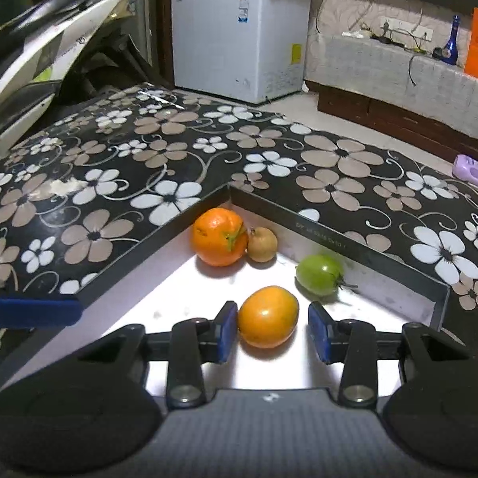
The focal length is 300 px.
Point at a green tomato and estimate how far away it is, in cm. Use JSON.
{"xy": [320, 275], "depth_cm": 18.3}
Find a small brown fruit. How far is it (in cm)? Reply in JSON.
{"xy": [263, 245], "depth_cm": 20.6}
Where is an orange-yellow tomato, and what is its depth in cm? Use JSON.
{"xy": [268, 316], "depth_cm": 13.5}
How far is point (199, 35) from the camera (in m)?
1.570
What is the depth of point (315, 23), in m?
1.662
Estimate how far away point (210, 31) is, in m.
1.503
